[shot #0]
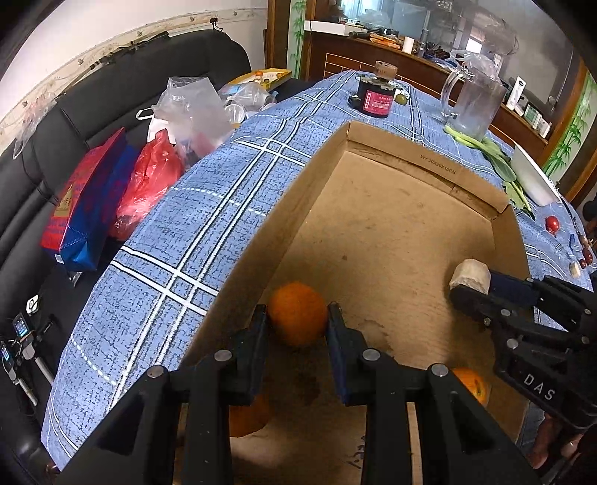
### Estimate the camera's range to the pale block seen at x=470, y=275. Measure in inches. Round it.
5

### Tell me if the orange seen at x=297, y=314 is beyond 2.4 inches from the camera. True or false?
True.

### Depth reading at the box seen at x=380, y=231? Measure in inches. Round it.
7

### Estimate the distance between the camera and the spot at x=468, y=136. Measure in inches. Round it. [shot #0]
11

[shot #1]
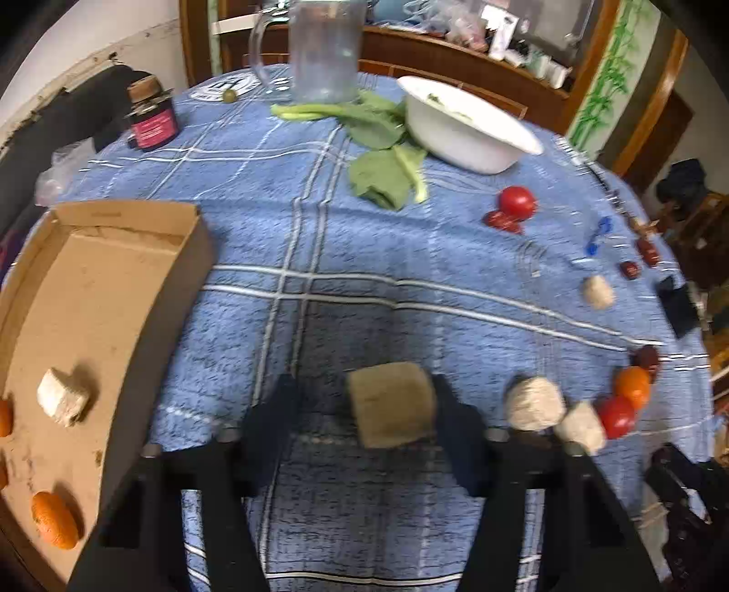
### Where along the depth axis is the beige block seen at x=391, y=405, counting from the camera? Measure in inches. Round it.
4

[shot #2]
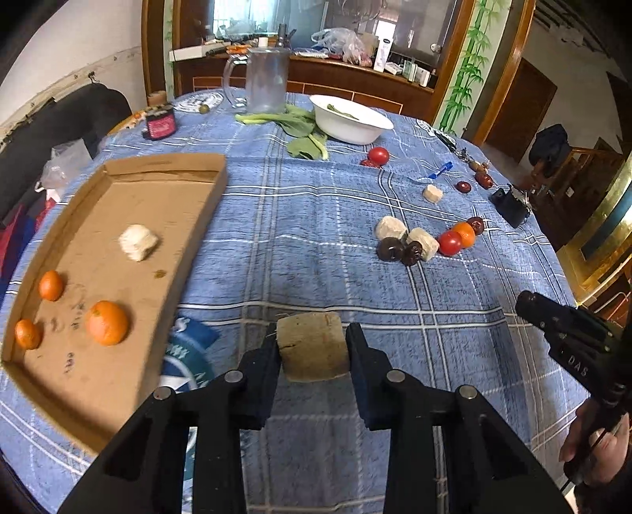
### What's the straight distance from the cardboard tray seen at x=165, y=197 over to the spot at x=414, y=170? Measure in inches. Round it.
14

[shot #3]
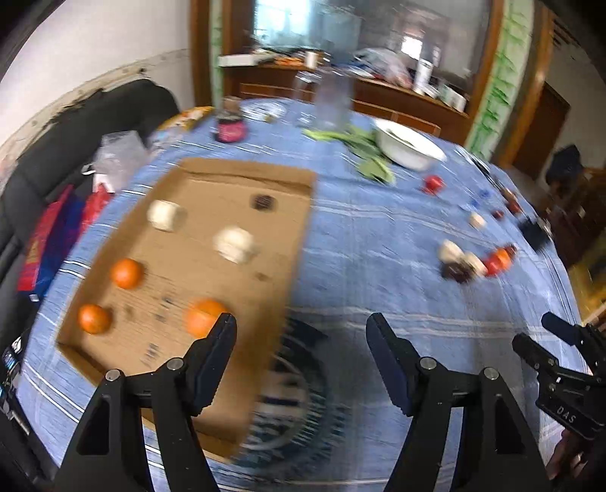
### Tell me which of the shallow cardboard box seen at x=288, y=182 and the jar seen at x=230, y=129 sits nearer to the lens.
shallow cardboard box

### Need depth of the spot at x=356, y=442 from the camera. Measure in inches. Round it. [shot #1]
4

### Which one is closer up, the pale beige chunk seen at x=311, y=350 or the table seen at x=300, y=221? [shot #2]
pale beige chunk

